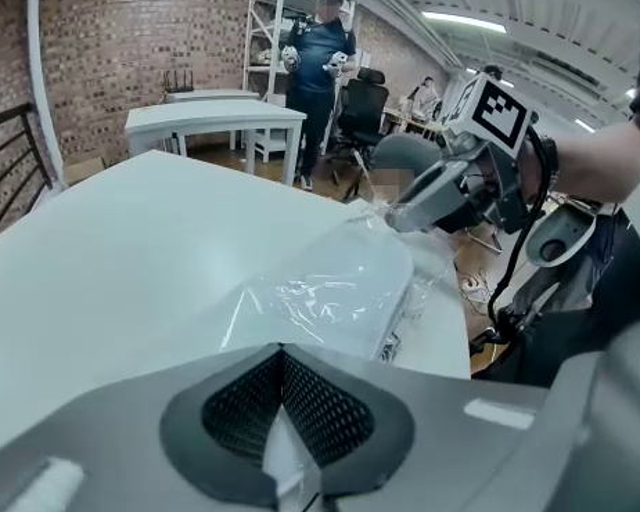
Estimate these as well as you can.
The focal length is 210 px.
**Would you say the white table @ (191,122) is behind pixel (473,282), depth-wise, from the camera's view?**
No

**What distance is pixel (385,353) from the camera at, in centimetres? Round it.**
About 16 centimetres

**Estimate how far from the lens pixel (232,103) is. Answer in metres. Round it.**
About 0.94 metres

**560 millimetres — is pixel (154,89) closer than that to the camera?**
No

